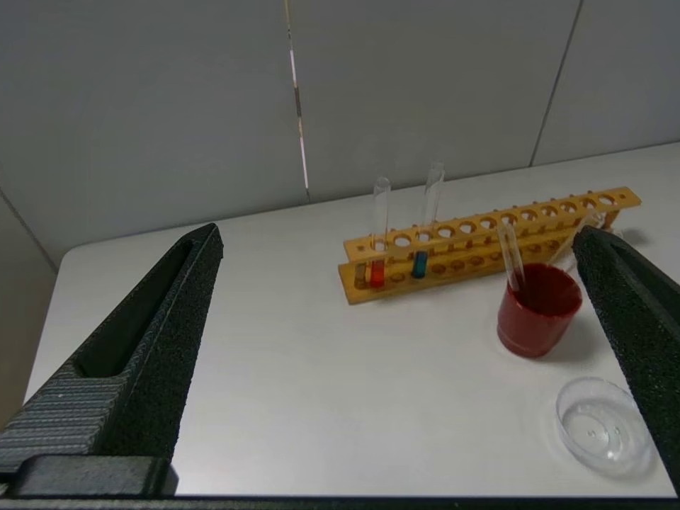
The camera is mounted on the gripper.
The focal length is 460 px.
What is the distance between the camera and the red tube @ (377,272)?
24 inches
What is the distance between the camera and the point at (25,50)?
20 inches
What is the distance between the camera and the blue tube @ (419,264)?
23 inches
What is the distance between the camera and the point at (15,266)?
28 inches
